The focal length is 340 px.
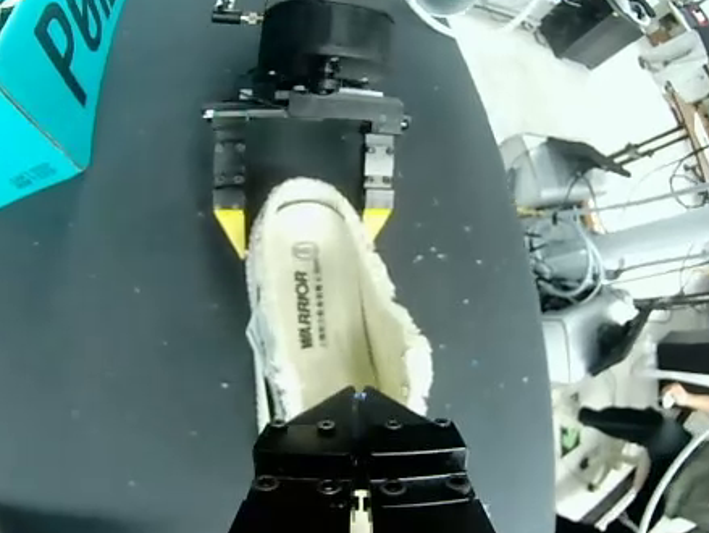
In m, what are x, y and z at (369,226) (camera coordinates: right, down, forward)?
(0.010, -0.027, 0.236)

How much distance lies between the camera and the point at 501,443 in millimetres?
281

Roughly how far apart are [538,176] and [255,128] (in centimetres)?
93.7

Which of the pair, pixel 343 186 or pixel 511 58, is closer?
pixel 343 186

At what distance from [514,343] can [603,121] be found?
7.548 ft

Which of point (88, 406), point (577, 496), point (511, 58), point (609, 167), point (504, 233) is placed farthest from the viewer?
point (511, 58)

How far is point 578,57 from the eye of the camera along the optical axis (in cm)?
149.8

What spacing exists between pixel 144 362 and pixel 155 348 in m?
0.01

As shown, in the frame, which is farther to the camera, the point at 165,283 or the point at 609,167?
the point at 609,167

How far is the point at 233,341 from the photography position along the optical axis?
230mm

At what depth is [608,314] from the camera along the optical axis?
901 millimetres

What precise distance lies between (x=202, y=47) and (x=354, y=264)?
0.25 m

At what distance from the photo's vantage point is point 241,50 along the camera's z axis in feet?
0.86

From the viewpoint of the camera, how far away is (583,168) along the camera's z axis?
2.889 ft

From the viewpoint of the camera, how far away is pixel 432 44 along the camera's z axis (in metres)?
0.33

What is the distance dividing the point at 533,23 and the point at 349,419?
2.34 m

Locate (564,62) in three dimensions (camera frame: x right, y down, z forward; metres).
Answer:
(1.399, -1.373, 1.661)

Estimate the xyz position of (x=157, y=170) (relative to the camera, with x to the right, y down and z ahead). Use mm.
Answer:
(-155, -76, 229)

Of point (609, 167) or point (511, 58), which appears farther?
point (511, 58)

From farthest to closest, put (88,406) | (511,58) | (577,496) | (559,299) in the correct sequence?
1. (511,58)
2. (577,496)
3. (559,299)
4. (88,406)

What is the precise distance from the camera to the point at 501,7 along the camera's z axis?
1330 mm

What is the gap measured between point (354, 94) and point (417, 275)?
151mm

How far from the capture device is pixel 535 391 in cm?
30.0
